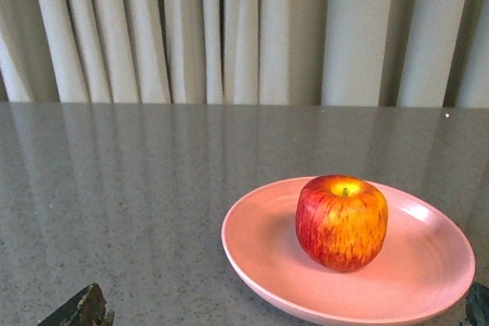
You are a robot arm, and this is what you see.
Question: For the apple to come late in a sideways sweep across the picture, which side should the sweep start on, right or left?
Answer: left

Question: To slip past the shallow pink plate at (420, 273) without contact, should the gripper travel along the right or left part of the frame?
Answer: left

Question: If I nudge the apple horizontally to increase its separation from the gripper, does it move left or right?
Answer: right

